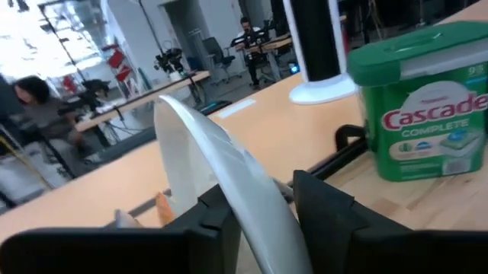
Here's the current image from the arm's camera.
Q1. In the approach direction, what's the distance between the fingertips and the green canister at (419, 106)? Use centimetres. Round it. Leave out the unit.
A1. 22

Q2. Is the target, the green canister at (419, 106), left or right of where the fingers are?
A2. right

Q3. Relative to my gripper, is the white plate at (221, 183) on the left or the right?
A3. left

